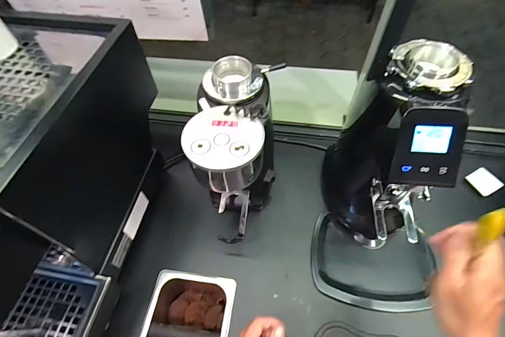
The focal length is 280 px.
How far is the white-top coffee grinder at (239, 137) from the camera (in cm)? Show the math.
Edges: (238, 55), (220, 240)
True size ~ 35.9 cm
Size in the image = sqrt((238 - 220)**2 + (240 - 55)**2) = 186 px
Depth = focal length * true size / size in the image = 280 * 35.9 / 186 = 54.0 cm
